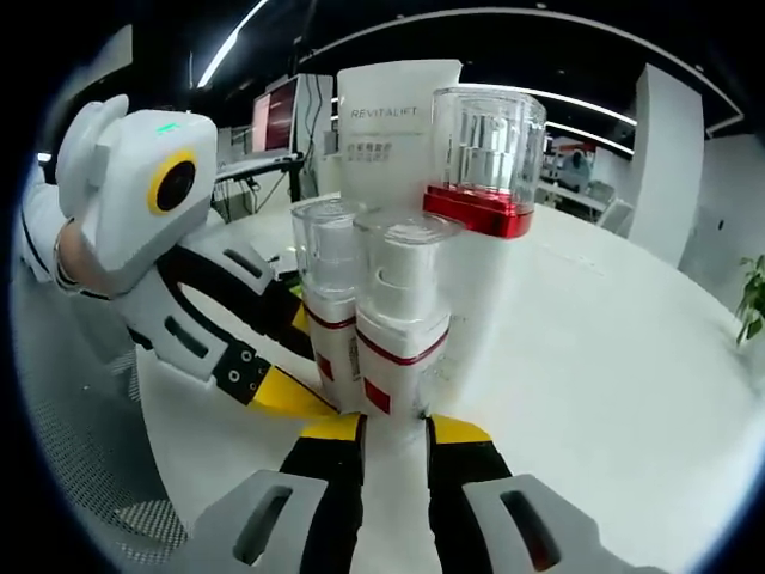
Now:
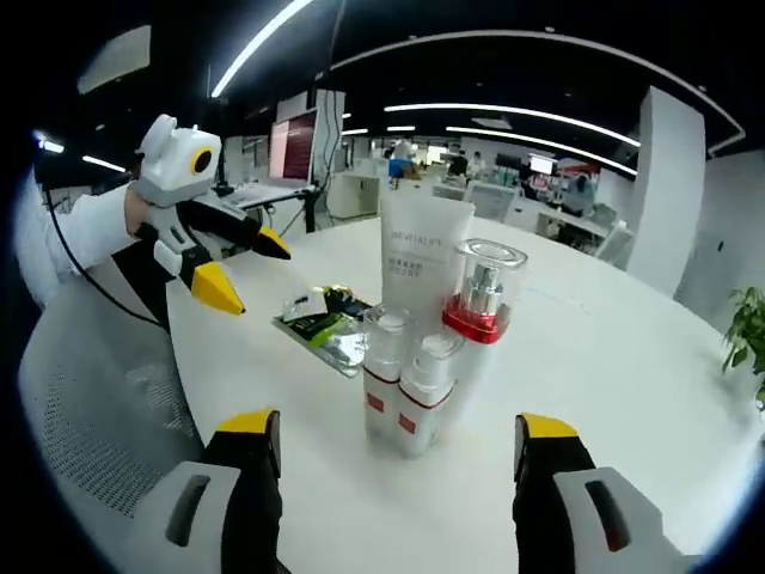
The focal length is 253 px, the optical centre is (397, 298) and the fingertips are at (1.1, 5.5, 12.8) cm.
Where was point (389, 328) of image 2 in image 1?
[328, 223]
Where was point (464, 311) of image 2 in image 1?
[454, 188]
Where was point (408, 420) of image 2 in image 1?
[378, 390]
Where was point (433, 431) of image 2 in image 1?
[422, 406]
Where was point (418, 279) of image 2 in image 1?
[388, 162]
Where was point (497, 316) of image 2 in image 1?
[512, 193]
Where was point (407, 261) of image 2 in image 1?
[371, 143]
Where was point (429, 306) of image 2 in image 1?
[403, 196]
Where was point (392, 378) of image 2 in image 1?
[342, 316]
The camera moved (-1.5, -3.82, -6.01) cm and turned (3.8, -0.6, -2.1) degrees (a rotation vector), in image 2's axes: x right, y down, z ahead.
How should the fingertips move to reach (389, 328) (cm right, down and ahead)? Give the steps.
In image 1: (328, 223)
Lens distortion: small
Without the rotation = (328, 223) rotated by (-3.8, 0.6, 2.1) degrees = (334, 239)
Parallax in y = 239 − 328 = -89 px
Pixels from centre = 239 − 298 = -59 px
Depth = (focal length × move down − pixels from centre × move ahead) ÷ parallax = (253 × (-3.82) − (-59) × (-6.01)) ÷ (-89) = (-966.46 − 354.59) ÷ (-89) = -1321.05 ÷ (-89) = 14.8 cm
Right of the camera = (x − centre x) × depth ÷ focal length = (389 − 397) × 14.8 ÷ 253 = -0.5 cm
Down from the camera = (y − centre y) × depth ÷ focal length = (328 − 298) × 14.8 ÷ 253 = 1.8 cm
From the fingertips = (right, down, depth) − fingertips = (-0.5, 1.8, 14.8) − (1.1, 5.5, 12.8) = (-1.6, -3.7, 2.0) cm
Is that point where the fingertips would close? no
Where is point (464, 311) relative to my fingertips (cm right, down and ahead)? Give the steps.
In image 1: (454, 188)
Lens distortion: small
Without the rotation = (454, 188) rotated by (-3.8, 0.6, 2.1) degrees = (459, 209)
Parallax in y = 209 − 311 = -102 px
Pixels from centre = 209 − 298 = -89 px
Depth = (focal length × move down − pixels from centre × move ahead) ÷ parallax = (253 × (-3.82) − (-89) × (-6.01)) ÷ (-102) = (-966.46 − 534.89) ÷ (-102) = -1501.35 ÷ (-102) = 14.7 cm
Right of the camera = (x − centre x) × depth ÷ focal length = (464 − 397) × 14.7 ÷ 253 = 3.9 cm
Down from the camera = (y − centre y) × depth ÷ focal length = (311 − 298) × 14.7 ÷ 253 = 0.8 cm
From the fingertips = (right, down, depth) − fingertips = (3.9, 0.8, 14.7) − (1.1, 5.5, 12.8) = (2.8, -4.7, 1.9) cm
Is that point where the fingertips would close? no
